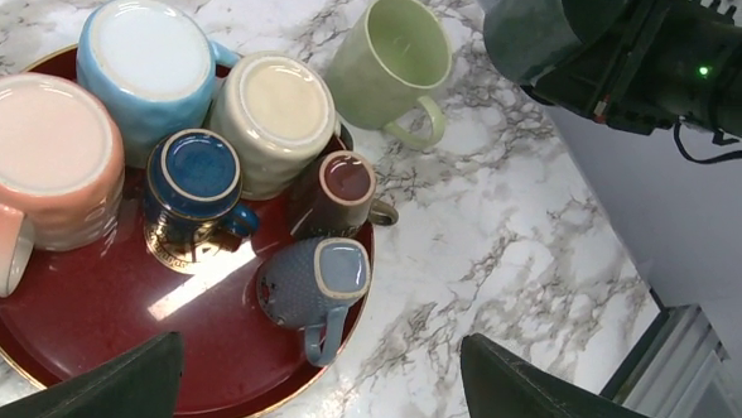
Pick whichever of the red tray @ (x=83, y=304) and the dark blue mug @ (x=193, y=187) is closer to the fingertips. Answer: the dark blue mug
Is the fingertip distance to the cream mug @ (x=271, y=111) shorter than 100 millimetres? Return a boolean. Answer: false
